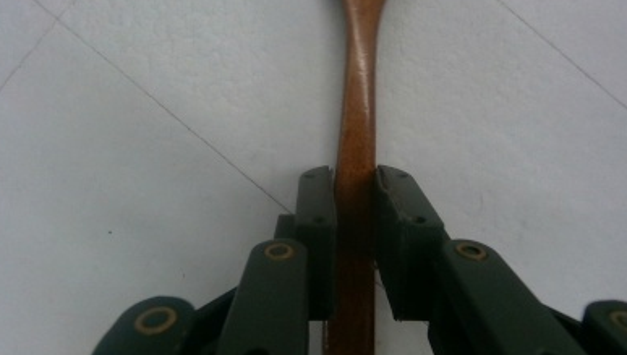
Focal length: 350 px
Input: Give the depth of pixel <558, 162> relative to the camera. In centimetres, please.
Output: I'd say 11.2 centimetres.
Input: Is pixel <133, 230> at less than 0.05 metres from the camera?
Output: Nope
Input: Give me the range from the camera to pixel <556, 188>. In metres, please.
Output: Pixel <556, 188> sits about 0.113 metres away.
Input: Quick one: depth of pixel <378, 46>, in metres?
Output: 0.110 metres from the camera.
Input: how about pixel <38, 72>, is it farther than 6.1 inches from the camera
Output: Nope
